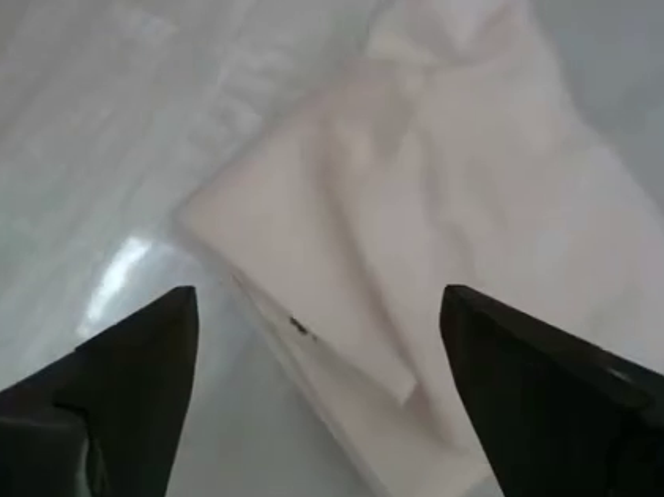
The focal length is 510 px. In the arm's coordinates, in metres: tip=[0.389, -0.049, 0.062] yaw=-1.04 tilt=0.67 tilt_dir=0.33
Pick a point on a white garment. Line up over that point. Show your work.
White garment: at (434, 180)
Where the gripper would land: (283, 333)
Offset right in the image ≈ 0.049 m
Offset up in the image ≈ 0.048 m
Image right, in the arm's axes = (cos(yaw), sin(yaw)) = (cos(-1.04), sin(-1.04)) = (0.506, -0.862)
Image up, in the arm's axes = (-sin(yaw), cos(yaw)) = (0.862, 0.506)
Move = offset right · image right + offset up · image up = 0.049 · (0.506, -0.862) + 0.048 · (0.862, 0.506) = (0.066, -0.018) m
Goal = tip + move = (0.389, -0.049) + (0.066, -0.018) = (0.455, -0.067) m
Length of the move = √(0.066² + (-0.018)²) = 0.068 m
Lined up to begin with (within 0.02 m)? 0.068 ≥ 0.02, so no
